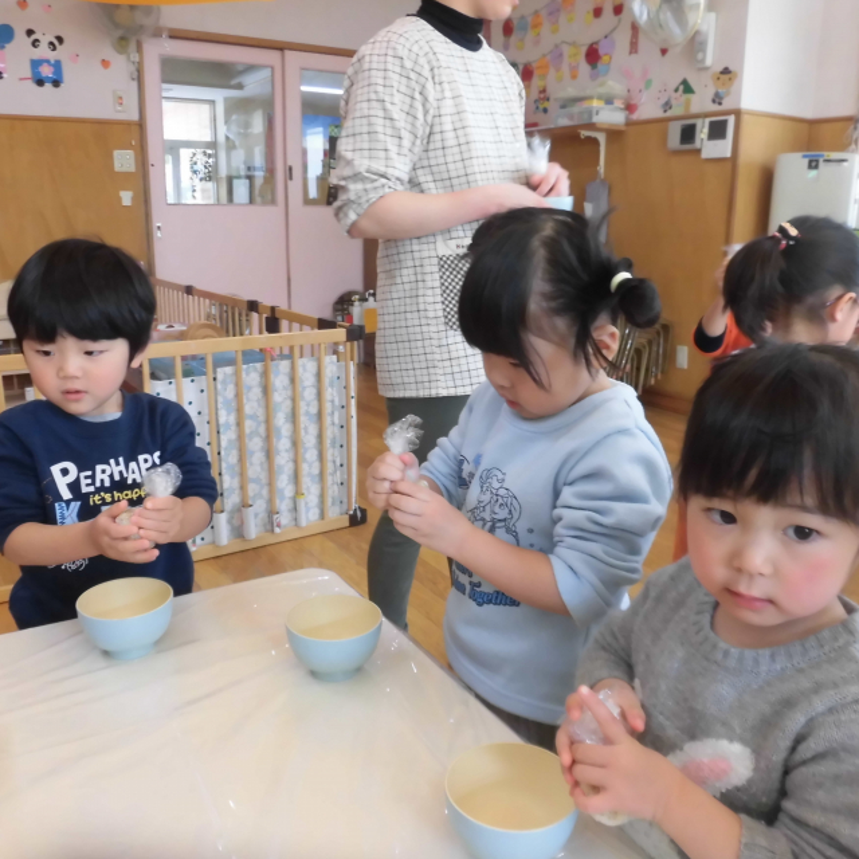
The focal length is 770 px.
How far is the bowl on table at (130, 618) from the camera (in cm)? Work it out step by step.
Endpoints: (76, 609), (172, 609)
Actual span ≈ 10.6 cm
Span in pixels = 172 - 76 = 96 px
Distance = focal length * actual span / span in pixels = 770 * 10.6 / 96 = 85.0 cm
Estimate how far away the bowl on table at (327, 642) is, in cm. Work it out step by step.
Endpoints: (286, 630), (381, 630)
Actual span ≈ 10.4 cm
Span in pixels = 381 - 286 = 95 px
Distance = focal length * actual span / span in pixels = 770 * 10.4 / 95 = 84.3 cm
